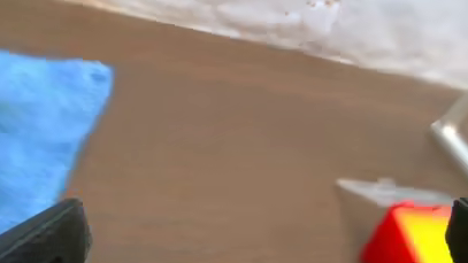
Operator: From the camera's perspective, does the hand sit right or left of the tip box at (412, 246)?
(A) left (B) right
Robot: A
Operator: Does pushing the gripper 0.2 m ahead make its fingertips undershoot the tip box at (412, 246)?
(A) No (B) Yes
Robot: A
